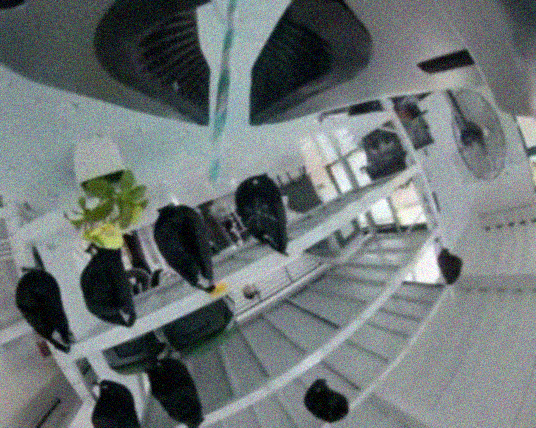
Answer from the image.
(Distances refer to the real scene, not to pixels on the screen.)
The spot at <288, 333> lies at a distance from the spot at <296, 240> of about 52.6 cm.
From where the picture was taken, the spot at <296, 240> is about 69.2 cm away.
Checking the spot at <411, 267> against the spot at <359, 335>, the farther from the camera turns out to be the spot at <359, 335>.
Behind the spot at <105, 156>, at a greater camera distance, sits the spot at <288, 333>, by 66.7 cm.
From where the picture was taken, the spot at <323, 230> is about 74.8 cm away.
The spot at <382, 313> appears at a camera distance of 125.4 cm.
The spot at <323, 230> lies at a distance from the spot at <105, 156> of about 70.7 cm.
